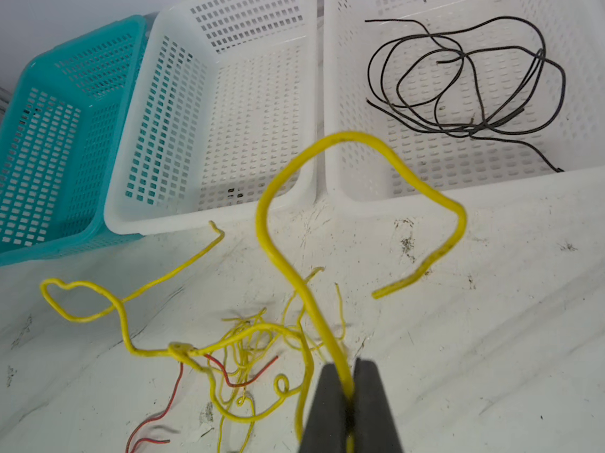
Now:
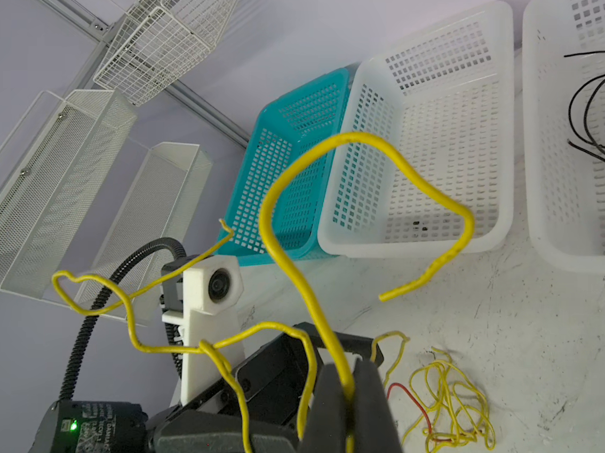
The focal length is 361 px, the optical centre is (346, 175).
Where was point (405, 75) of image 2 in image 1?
[216, 30]
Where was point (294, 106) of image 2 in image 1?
[77, 60]
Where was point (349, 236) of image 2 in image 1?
[149, 211]
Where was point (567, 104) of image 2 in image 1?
[366, 66]
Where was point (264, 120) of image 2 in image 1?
[32, 77]
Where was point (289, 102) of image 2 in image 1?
[69, 55]
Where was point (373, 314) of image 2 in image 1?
[185, 294]
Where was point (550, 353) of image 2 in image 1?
[353, 297]
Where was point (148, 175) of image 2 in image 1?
out of view
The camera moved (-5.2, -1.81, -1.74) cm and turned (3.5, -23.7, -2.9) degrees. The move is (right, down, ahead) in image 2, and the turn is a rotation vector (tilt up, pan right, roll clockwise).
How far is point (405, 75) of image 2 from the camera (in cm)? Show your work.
Same point in image 1: (216, 30)
Lens distortion: small, but non-square pixels can throw off triangulation
Depth ≈ 63.7 cm
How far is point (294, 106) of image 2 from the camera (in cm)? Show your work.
Same point in image 1: (77, 60)
Lens distortion: small, but non-square pixels can throw off triangulation
Depth ≈ 77.6 cm
